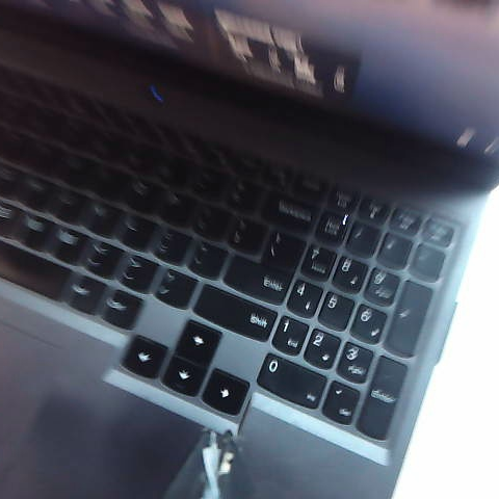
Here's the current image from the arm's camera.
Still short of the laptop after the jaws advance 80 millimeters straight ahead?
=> Yes.
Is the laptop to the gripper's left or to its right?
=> Left.
